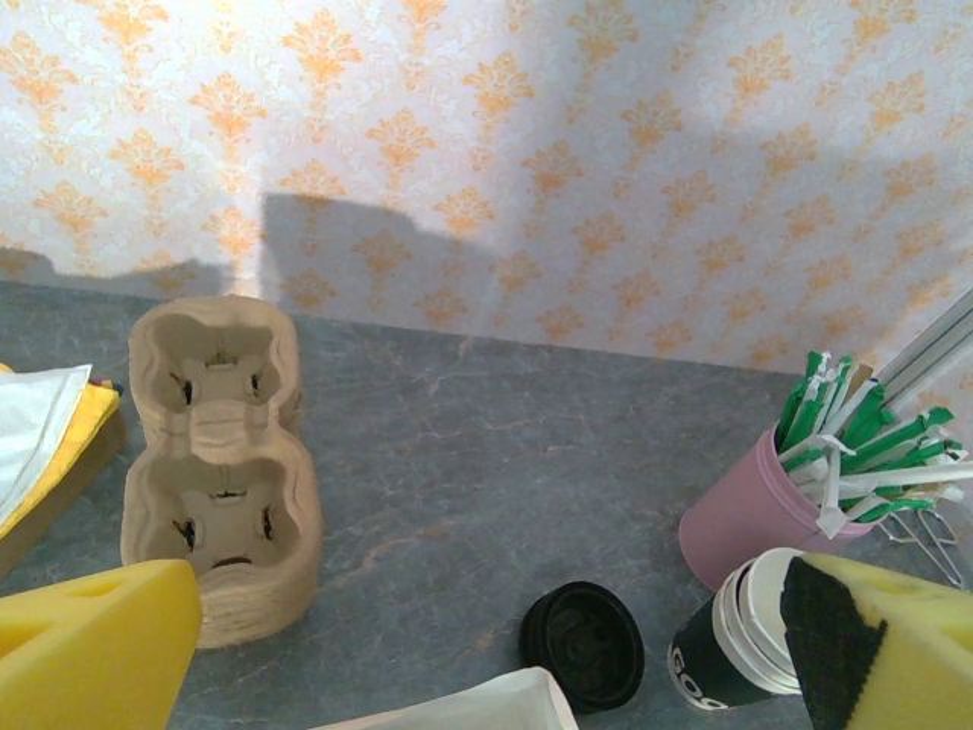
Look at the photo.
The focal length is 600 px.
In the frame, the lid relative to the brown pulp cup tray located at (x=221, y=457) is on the right.
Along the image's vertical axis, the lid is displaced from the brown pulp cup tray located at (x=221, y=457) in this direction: down.
